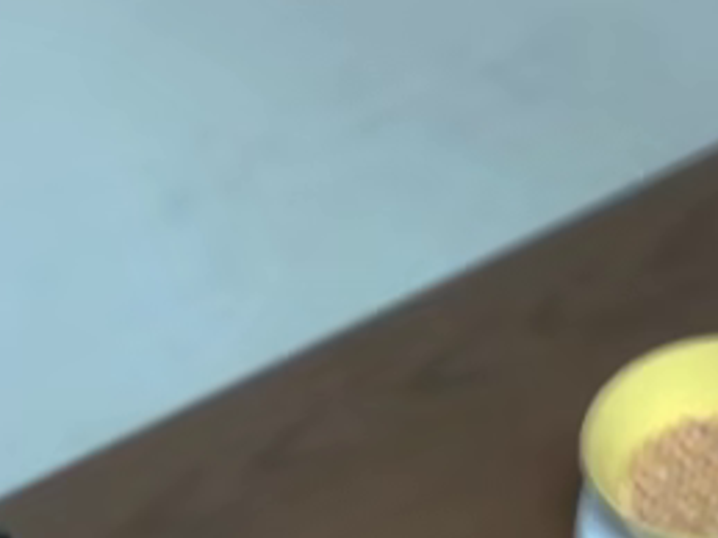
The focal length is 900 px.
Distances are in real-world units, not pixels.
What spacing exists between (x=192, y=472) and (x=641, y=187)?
0.409 meters

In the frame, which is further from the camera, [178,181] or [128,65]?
[178,181]

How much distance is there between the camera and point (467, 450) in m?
0.529

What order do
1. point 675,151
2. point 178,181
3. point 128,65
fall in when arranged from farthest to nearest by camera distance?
point 675,151, point 178,181, point 128,65

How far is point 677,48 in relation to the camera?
0.684m

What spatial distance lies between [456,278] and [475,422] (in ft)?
0.549

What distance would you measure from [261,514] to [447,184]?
271mm

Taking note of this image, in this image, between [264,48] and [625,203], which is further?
[625,203]

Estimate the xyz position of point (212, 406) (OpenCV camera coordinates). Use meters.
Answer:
(-0.101, 0.097, 0.654)

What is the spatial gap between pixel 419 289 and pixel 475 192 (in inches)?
3.37

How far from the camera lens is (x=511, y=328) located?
2.014 ft

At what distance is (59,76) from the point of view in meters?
0.557

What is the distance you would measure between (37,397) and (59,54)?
0.229 meters

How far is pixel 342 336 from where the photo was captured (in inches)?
26.44

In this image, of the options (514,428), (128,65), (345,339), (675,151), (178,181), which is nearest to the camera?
(514,428)

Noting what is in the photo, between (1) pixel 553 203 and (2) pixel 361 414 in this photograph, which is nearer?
(2) pixel 361 414

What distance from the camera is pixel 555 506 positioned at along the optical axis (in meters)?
0.472

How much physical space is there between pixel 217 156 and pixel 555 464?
0.960 ft

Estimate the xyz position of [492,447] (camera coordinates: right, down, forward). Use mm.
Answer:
(79, 105, 524)

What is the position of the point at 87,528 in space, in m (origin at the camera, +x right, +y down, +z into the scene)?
(-0.167, 0.161, 0.584)

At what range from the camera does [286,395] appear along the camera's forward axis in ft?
2.078

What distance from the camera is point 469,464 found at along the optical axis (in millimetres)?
519

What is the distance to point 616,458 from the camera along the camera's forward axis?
0.405 m
